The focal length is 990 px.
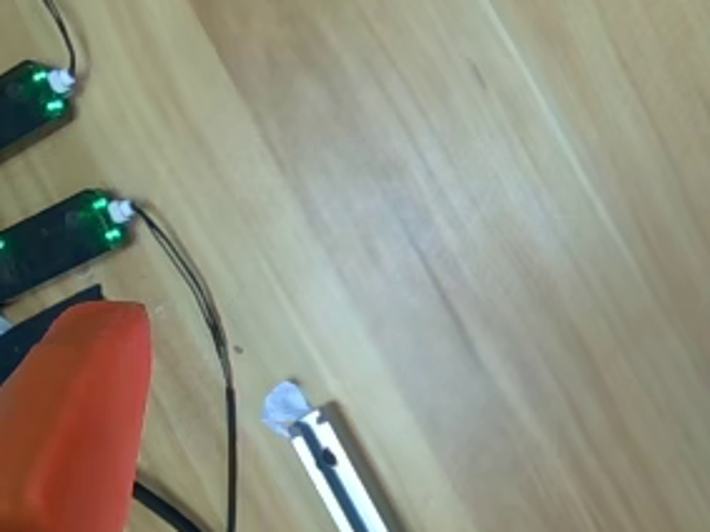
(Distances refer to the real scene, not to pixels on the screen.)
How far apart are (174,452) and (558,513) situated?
14.0 centimetres

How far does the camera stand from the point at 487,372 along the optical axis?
335 millimetres

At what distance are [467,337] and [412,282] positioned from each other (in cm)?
2.7

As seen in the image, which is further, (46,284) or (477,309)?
(46,284)

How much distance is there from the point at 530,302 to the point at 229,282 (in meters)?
0.107

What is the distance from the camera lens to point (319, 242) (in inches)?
13.66

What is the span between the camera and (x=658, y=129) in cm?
31.8

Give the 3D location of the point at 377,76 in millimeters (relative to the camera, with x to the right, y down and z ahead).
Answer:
(8, -65, 340)

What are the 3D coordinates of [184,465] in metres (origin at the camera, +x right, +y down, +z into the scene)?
(-0.062, 0.073, 0.363)

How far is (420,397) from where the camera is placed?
1.119 feet

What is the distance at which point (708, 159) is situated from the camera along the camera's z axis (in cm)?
31.5

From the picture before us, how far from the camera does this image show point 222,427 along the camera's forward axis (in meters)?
0.359

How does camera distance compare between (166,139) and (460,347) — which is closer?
(460,347)

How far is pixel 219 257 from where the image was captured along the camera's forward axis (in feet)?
1.167

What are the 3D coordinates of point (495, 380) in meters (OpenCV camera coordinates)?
(0.048, 0.039, 0.335)

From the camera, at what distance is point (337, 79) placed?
0.343 metres

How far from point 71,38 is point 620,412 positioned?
237mm

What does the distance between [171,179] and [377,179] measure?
0.249 feet

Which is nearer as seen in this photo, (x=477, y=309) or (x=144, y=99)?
(x=477, y=309)

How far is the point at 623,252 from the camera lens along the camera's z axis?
12.71 inches

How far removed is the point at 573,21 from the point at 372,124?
0.247ft
